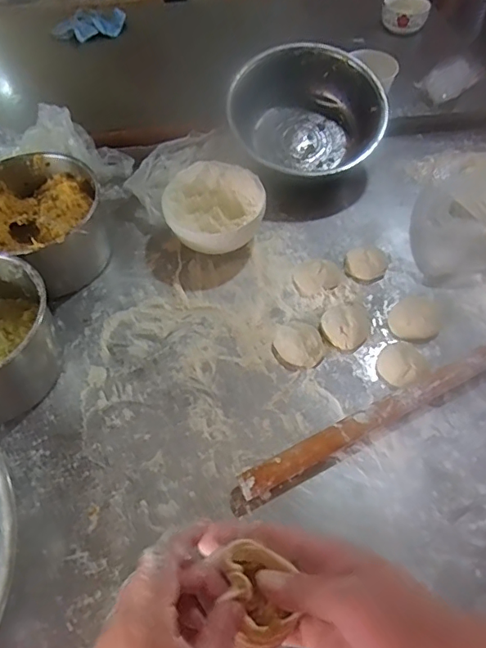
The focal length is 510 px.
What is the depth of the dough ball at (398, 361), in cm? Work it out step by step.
Opposite edges: (383, 348), (416, 380)
Actual size ≈ 6.2 cm
Apparent size = √((416 − 383)² + (380 − 348)²) = 46 px
Depth = focal length × actual size ÷ apparent size = 510 × 6.2 ÷ 46 = 68.7 cm
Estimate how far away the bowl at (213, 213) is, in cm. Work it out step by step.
Opposite edges: (161, 207), (265, 207)
Actual size ≈ 16.6 cm
Apparent size = 265 − 161 = 104 px
Depth = focal length × actual size ÷ apparent size = 510 × 16.6 ÷ 104 = 81.4 cm
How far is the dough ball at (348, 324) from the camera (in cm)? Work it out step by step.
Opposite edges: (320, 327), (370, 327)
Actual size ≈ 7.2 cm
Apparent size = 370 − 320 = 50 px
Depth = focal length × actual size ÷ apparent size = 510 × 7.2 ÷ 50 = 73.4 cm
